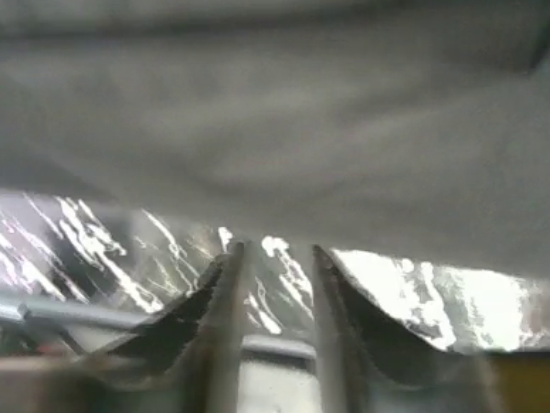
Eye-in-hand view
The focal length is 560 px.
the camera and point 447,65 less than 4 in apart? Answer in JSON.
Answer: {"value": false}
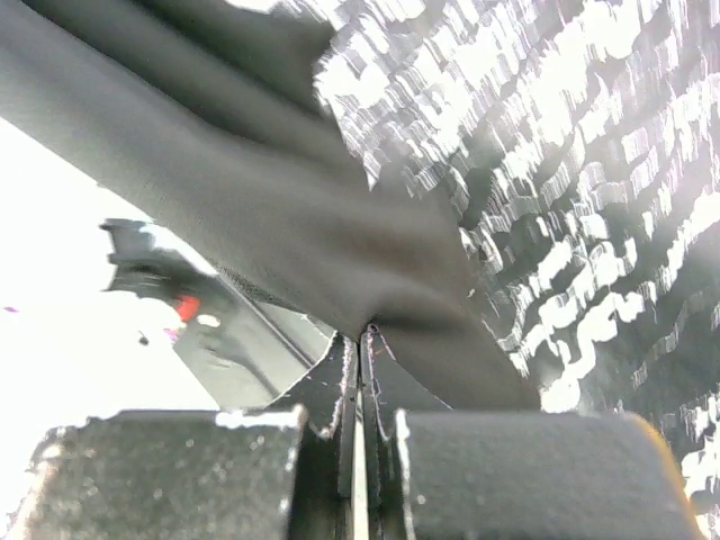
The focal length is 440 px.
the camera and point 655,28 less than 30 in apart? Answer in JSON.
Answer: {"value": true}
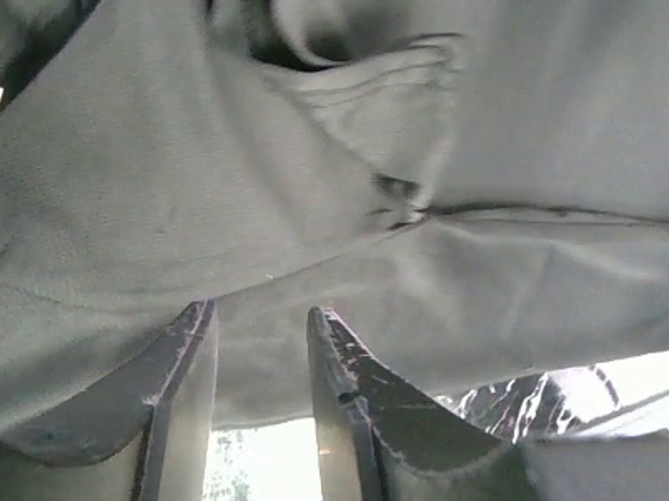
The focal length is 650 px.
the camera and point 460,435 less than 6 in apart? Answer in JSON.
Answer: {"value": true}
